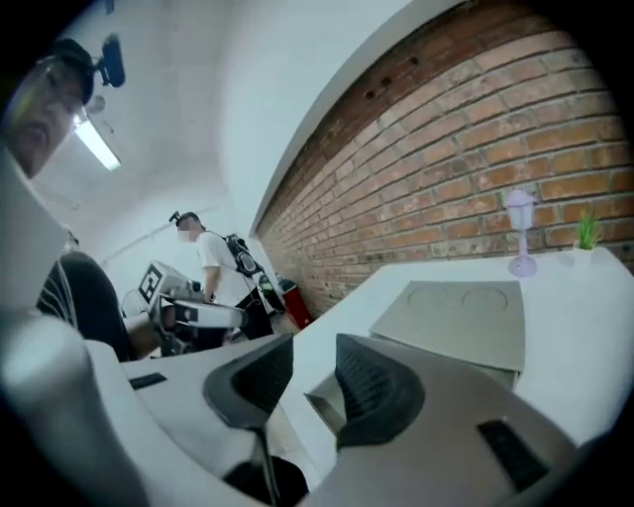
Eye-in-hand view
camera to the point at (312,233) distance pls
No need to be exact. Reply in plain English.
The z-distance from the camera to the point at (312,233) is 100 centimeters.
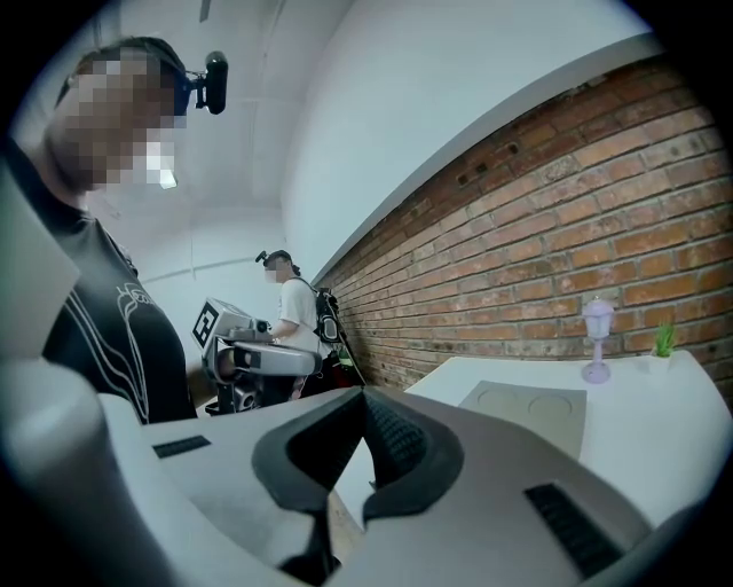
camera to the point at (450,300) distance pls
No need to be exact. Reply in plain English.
The z-distance from the camera to the point at (450,300) is 63 centimeters.
